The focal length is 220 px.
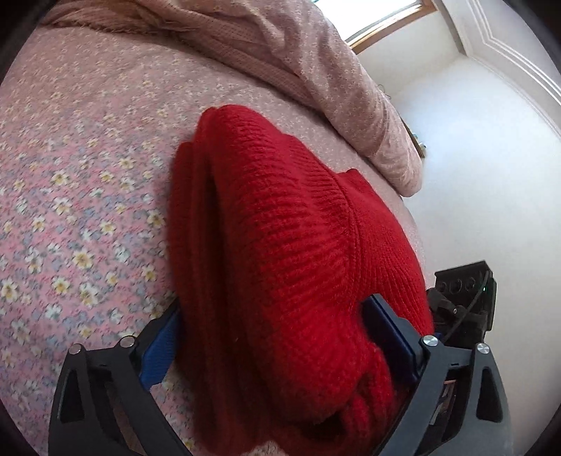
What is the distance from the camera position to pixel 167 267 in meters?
0.107

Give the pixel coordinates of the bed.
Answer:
(70, 175)

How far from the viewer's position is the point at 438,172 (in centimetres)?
157.9

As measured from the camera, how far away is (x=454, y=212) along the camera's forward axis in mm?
1418

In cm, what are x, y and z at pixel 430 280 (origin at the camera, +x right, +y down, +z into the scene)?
(54.0, 16.2, 62.8)

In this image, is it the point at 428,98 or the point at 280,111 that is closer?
the point at 280,111

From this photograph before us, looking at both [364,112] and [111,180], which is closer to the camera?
[111,180]

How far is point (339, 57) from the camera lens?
0.279 metres

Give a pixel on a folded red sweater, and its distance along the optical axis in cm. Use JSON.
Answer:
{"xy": [281, 246], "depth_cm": 7.9}

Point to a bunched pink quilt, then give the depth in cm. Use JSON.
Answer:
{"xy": [298, 60], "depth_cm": 25.6}

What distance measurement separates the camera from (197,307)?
0.095 m

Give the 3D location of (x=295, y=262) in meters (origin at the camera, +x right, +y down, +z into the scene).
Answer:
(0.006, 0.010, 0.079)

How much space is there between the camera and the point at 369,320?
3.69 inches

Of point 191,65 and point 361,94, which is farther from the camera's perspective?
point 361,94

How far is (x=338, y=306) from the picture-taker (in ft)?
0.280

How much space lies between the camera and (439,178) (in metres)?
1.563

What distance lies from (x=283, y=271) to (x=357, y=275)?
46 mm

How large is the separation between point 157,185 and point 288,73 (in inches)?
12.18

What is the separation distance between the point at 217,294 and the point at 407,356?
0.276ft
